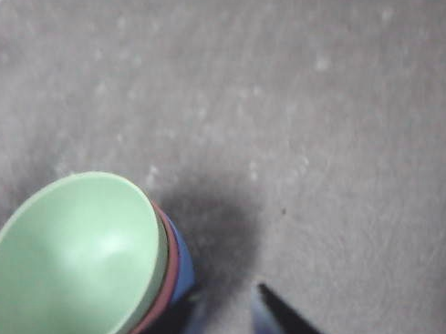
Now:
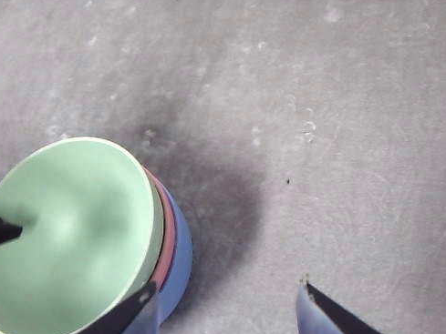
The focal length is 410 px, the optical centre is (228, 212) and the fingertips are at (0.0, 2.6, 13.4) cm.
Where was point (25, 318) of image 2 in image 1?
out of view
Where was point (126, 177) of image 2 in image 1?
[133, 209]
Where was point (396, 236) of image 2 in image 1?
[386, 260]
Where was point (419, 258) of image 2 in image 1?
[408, 280]
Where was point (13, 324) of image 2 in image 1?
out of view
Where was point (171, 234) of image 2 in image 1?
[174, 262]
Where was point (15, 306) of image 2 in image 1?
[24, 331]
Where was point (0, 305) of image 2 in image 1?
[10, 328]
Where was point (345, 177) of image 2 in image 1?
[337, 206]
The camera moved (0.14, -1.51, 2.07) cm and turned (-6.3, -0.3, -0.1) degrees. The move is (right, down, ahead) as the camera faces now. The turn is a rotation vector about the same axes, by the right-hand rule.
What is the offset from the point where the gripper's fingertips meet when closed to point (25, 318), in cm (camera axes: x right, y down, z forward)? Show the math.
Match in image 1: out of view, so can't triangulate
Estimated depth ≈ 30.0 cm
Right of the camera = (x - centre x) × depth / focal length = (25 - 228) × 30.0 / 410 = -14.9 cm
Down from the camera = (y - centre y) × depth / focal length = (318 - 212) × 30.0 / 410 = 7.8 cm
From the fingertips = (right, down, depth) - fingertips = (-14.9, 7.8, 30.0) - (0.0, 2.6, 13.4) = (-14.9, 5.2, 16.6) cm
Would the fingertips close on that exact spot? no
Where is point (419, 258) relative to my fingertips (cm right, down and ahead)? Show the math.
Match in image 1: (408, 280)
Lens distortion: small
Corrected for the turn = (408, 280) rotated by (6.3, 0.3, 0.1) degrees = (408, 235)
Shift in y = 235 - 258 = -23 px
Pixels from centre = 235 - 212 = 23 px
Depth = (focal length × move down - pixels from centre × move ahead) / shift = (410 × (-1.51) - 23 × 2.07) / (-23) = (-619.1 - 47.61) / (-23) = -666.71 / (-23) = 29.0 cm
Right of the camera ≈ 13.3 cm
Down from the camera ≈ 3.2 cm
From the fingertips = (right, down, depth) - fingertips = (13.3, 3.2, 29.0) - (0.0, 2.6, 13.4) = (13.3, 0.6, 15.6) cm
Would the fingertips close on that exact spot? no
